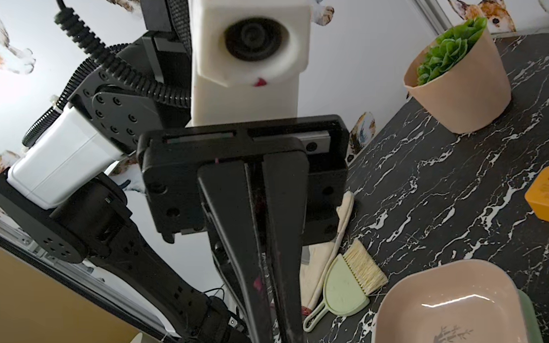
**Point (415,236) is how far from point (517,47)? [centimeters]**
It's about 38.0cm.

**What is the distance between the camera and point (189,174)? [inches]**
5.5in from the camera.

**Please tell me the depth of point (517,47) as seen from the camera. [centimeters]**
Around 56.0cm.

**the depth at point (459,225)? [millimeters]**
Somewhere near 428mm.

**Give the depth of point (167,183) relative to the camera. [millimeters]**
Roughly 141mm.

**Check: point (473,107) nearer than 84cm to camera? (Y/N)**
Y

